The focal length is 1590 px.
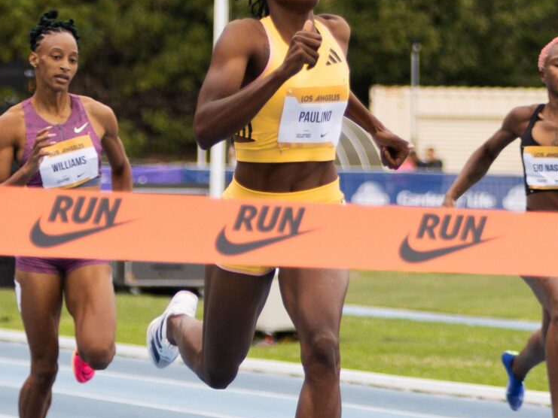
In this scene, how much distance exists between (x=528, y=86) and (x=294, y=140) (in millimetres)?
49516

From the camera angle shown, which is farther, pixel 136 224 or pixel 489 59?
pixel 489 59

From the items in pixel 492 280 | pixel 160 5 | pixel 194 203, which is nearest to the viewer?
pixel 194 203

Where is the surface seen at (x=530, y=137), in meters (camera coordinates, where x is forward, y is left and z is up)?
(9.23, -1.46, 0.42)

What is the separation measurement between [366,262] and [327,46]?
2.83 feet

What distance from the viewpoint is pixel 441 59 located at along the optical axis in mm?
51516

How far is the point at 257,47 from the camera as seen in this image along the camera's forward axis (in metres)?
6.02

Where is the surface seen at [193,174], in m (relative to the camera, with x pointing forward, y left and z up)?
(24.37, 1.31, 0.54)

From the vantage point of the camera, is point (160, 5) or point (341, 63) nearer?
point (341, 63)

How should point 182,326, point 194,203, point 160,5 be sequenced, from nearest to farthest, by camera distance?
point 194,203, point 182,326, point 160,5

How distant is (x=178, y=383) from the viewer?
42.7 feet

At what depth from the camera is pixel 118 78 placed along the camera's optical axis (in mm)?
52350

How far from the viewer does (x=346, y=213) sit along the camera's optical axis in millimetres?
5925

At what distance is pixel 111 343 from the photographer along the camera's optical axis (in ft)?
24.4

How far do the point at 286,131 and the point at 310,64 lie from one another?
0.45 meters

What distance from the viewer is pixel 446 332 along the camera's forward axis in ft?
55.9

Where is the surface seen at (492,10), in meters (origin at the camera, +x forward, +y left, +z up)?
(53.53, -7.20, 6.68)

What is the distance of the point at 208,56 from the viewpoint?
50.9m

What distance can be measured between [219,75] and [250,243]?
64 cm

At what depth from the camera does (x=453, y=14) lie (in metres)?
51.6

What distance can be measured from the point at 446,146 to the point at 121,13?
13269 mm

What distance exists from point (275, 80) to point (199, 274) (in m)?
15.1

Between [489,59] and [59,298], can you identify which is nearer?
[59,298]
